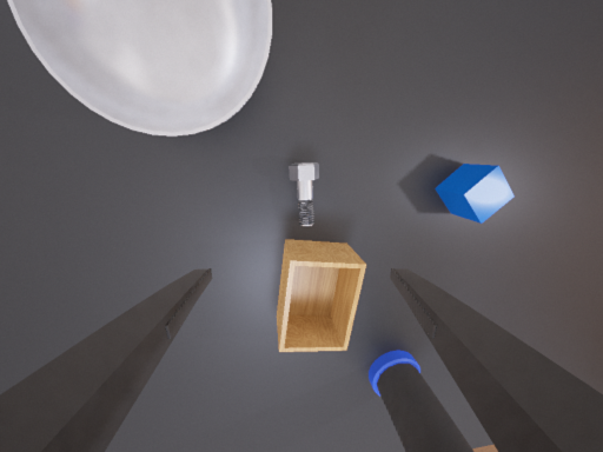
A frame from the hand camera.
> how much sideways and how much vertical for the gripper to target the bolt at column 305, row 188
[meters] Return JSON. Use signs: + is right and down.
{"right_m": 0.005, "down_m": -0.022}
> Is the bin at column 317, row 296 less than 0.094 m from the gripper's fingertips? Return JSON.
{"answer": false}
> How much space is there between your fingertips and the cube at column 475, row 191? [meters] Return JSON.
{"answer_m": 0.264}
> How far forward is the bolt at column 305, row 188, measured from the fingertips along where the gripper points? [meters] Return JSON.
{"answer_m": 0.155}
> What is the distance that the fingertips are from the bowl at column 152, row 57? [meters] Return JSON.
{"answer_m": 0.262}
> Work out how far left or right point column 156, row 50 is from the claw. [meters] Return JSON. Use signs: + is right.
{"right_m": -0.143}
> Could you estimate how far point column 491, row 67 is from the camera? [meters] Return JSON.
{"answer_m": 0.284}
